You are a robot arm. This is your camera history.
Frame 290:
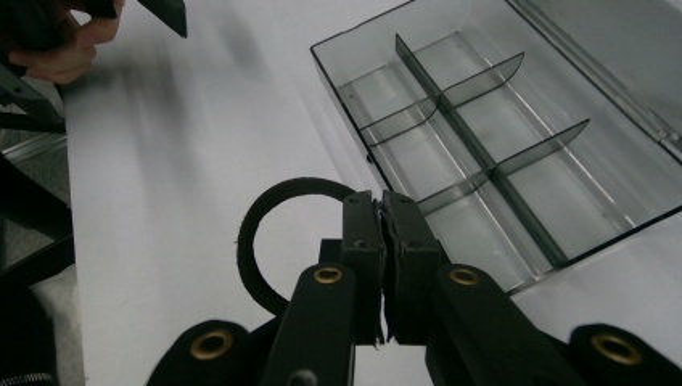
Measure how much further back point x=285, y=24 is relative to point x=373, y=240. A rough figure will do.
23 centimetres.
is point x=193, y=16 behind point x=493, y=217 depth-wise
Yes.
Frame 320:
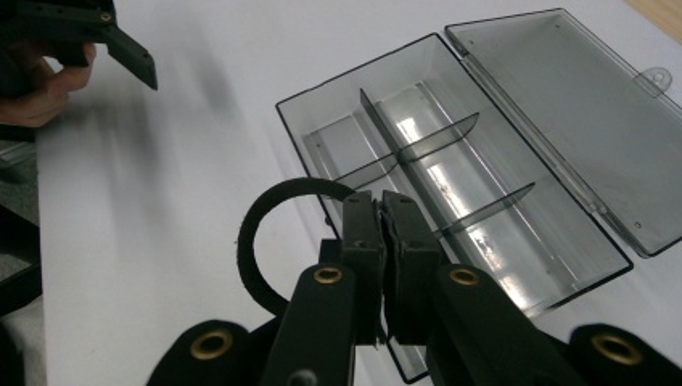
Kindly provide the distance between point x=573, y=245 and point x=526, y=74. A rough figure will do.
14 centimetres.
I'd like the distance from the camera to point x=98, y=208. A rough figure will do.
28 centimetres.
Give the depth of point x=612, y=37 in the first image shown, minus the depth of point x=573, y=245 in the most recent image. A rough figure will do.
3 centimetres.
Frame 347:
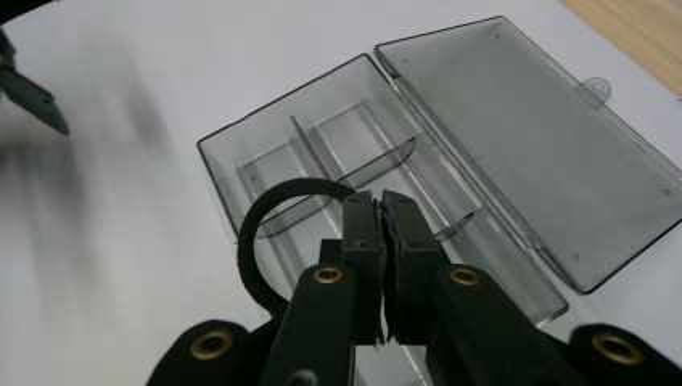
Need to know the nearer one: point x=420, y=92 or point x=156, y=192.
Point x=420, y=92.
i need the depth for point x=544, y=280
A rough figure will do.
16 centimetres.
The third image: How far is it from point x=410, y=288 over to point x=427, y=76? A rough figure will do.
22 centimetres.
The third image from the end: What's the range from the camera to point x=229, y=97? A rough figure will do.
28 centimetres.
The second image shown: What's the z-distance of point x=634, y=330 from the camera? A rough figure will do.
19 centimetres.
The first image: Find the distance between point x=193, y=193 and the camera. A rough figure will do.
25 centimetres.
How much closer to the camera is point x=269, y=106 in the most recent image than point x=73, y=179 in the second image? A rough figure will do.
7 centimetres.
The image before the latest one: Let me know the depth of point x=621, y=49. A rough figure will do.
27 centimetres.
